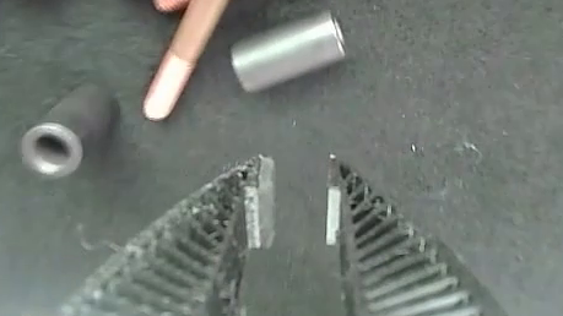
Prompt: open gripper how much for the grey sleeve @ column 287, row 49? Roughly is fine.
Response: 2 centimetres

Prompt: How long does the grey sleeve @ column 287, row 49 measure from end to end? Roughly is fine.
Response: 4 centimetres

Prompt: what depth is the grey sleeve @ column 287, row 49 at
Roughly is fine.
Response: 18 centimetres

